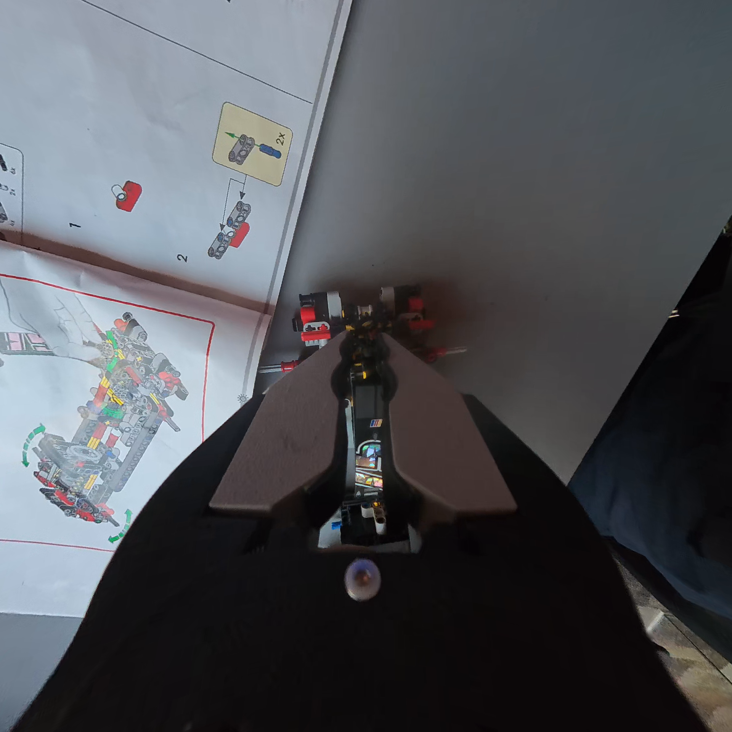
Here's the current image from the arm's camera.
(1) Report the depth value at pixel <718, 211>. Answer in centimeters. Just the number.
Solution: 21.6
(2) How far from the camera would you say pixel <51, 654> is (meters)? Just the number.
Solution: 0.250
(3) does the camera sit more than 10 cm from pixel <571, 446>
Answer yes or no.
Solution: yes
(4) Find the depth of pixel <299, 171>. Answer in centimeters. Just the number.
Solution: 17.5
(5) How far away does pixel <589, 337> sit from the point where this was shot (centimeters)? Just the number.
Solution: 23.1
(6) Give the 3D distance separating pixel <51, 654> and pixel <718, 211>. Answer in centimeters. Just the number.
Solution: 61.1
